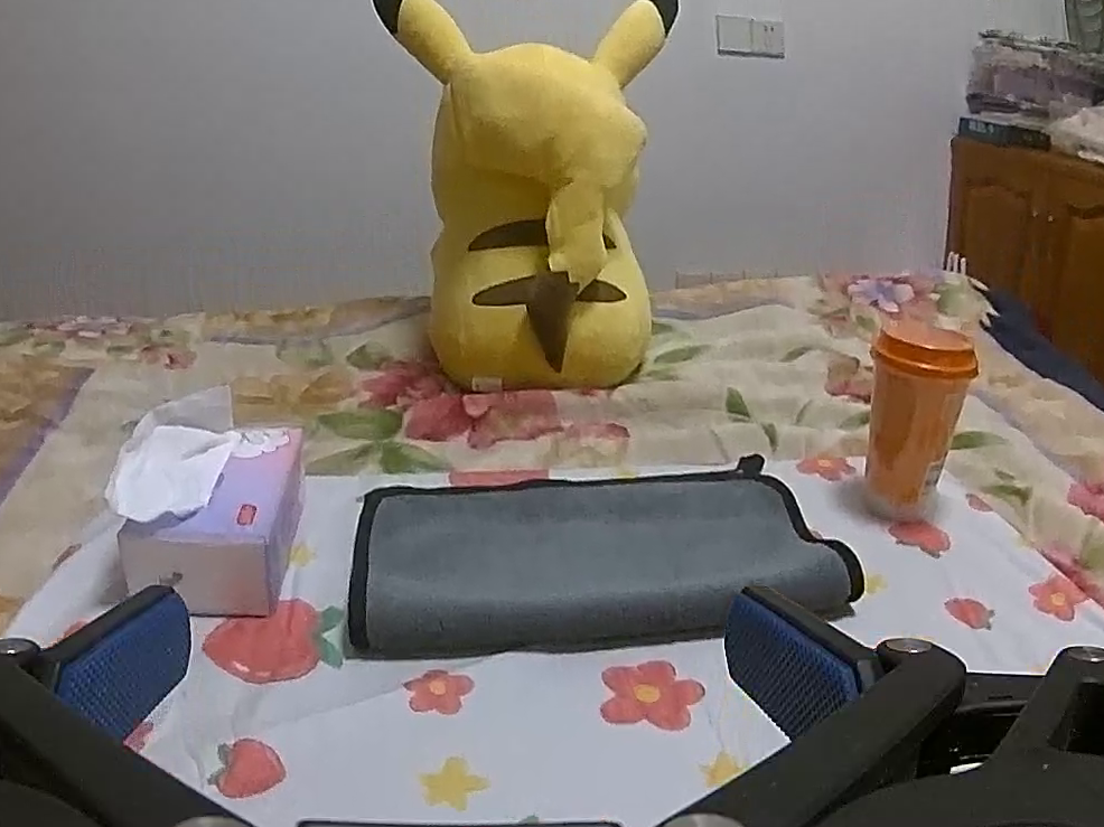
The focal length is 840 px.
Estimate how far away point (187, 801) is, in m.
0.065
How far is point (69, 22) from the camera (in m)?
1.543
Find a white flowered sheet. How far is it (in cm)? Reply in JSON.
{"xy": [636, 746], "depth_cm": 36.0}
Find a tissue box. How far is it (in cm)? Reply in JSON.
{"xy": [216, 523], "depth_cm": 45.0}
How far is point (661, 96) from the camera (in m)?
1.724
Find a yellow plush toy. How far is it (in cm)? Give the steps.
Pixel: (541, 209)
Edges: (515, 388), (524, 43)
Size in the image = √((524 - 515)² + (388 - 43)²) = 345 px
True size ≈ 35.0 cm
Distance = focal length × true size / size in the image = 840 × 35.0 / 345 = 85.2 cm
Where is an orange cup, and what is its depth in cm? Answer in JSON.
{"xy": [916, 433], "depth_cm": 52.0}
